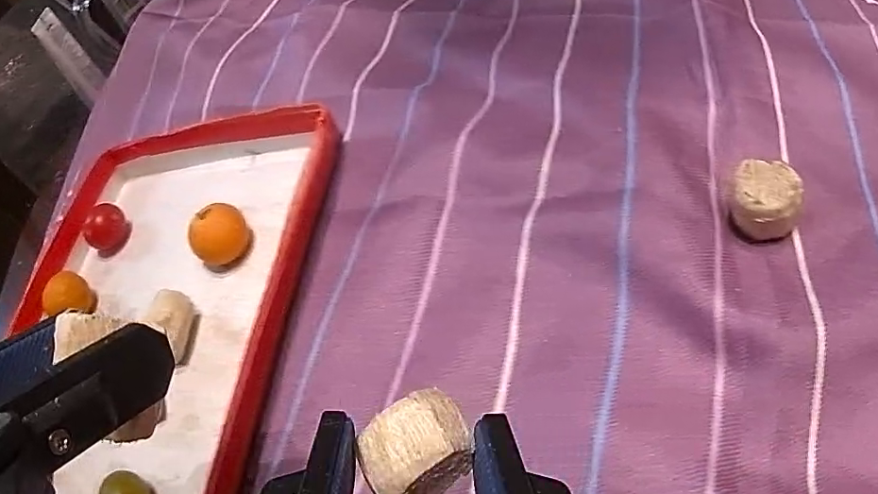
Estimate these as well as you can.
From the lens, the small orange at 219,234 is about 29.5 centimetres away.
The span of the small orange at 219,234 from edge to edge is 3.3 centimetres.
